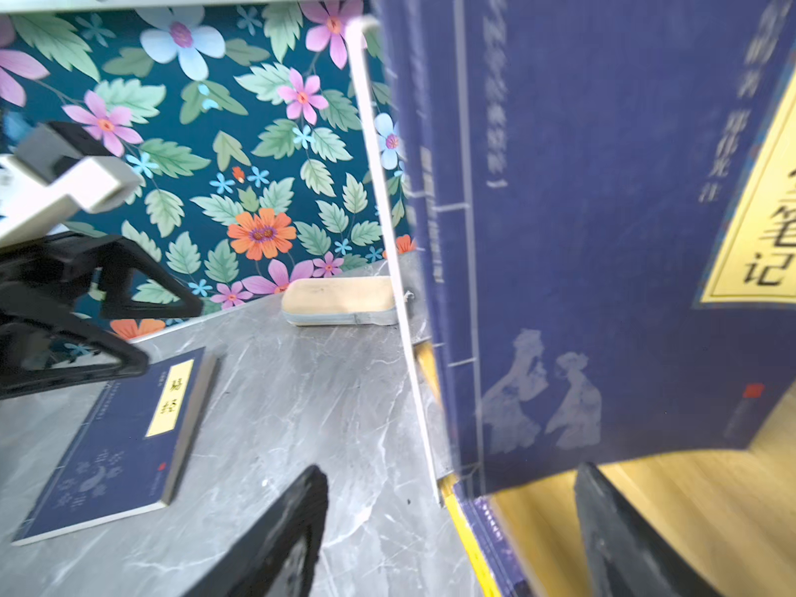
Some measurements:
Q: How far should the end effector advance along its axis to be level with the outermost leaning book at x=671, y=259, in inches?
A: 1.2 in.
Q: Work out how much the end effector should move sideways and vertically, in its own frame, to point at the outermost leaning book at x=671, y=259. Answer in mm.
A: Right 69 mm, up 49 mm.
